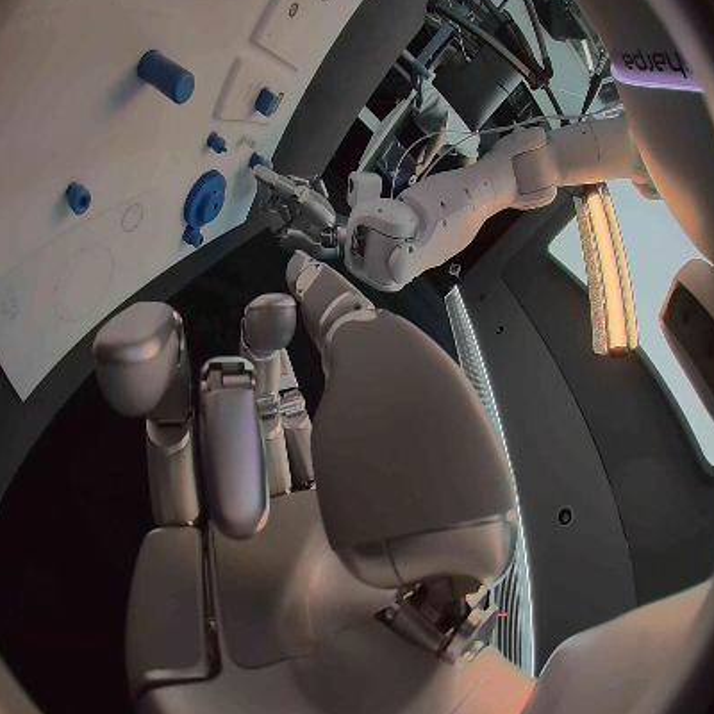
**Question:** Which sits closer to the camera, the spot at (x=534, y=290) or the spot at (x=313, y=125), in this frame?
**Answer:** The spot at (x=313, y=125), I think.

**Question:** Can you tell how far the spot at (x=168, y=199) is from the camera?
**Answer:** The camera is 0.17 metres from the spot at (x=168, y=199).

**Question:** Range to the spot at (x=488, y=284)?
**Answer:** Close to 2.36 metres.

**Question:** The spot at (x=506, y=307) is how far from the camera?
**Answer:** The depth is 1.99 metres.

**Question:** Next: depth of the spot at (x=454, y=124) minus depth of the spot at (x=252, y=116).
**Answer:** It's 1.17 metres farther away.

